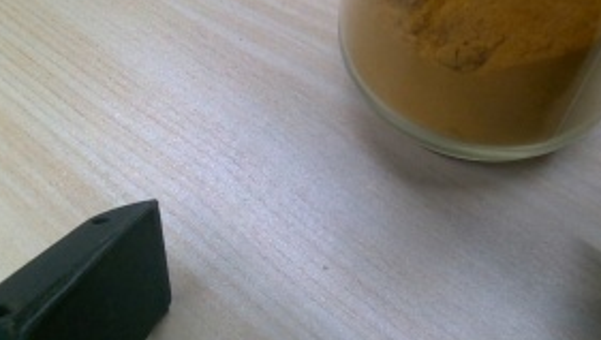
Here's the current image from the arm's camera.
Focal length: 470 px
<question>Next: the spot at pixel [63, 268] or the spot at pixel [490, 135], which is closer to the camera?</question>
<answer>spot at pixel [63, 268]</answer>
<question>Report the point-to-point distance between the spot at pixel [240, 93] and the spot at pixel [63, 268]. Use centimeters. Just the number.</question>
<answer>9.5</answer>
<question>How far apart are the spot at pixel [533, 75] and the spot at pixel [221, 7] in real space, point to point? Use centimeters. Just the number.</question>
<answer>11.6</answer>
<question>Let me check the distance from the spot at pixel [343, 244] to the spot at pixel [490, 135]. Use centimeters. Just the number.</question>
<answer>5.1</answer>
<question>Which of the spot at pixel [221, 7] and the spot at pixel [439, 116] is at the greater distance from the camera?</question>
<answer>spot at pixel [221, 7]</answer>
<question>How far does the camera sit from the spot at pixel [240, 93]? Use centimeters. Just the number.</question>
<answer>15.5</answer>
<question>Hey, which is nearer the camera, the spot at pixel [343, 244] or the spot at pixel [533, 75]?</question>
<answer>spot at pixel [533, 75]</answer>
